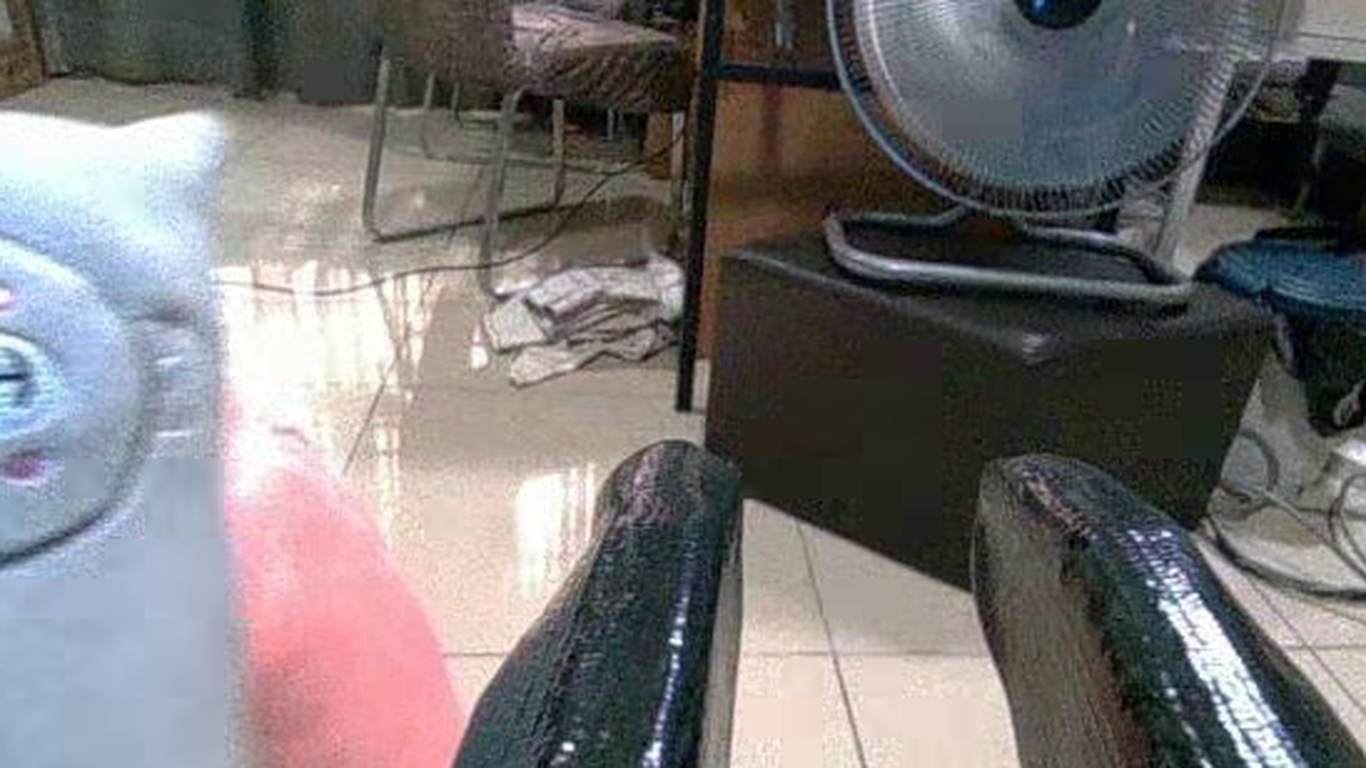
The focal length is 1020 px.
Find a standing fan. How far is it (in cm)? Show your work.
Pixel: (1058, 6)
Endpoints: (835, 59), (1269, 64)
Apparent size = sqrt((1269 - 835)^2 + (64 - 59)^2) = 434 px
Real size: about 43.1 cm
Distance = focal length * real size / apparent size = 1020 * 43.1 / 434 = 101.3 cm
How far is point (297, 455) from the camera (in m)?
0.669
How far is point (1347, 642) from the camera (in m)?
1.102
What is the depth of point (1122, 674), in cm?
6.6
